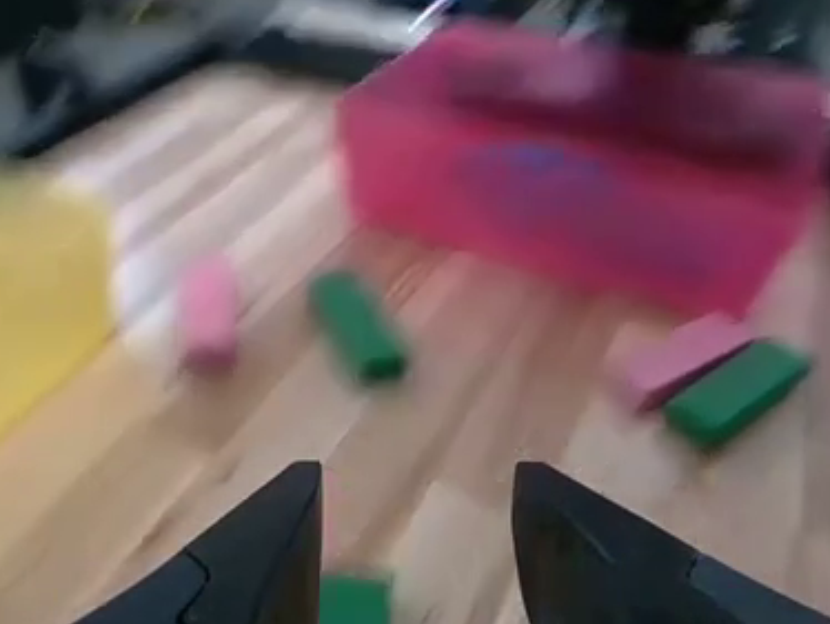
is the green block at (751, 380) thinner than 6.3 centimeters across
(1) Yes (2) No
(1)
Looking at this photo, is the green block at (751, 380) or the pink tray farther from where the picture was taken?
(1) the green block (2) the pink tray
(2)
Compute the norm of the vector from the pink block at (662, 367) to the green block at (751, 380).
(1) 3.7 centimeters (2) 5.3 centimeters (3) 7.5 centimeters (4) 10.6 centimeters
(1)
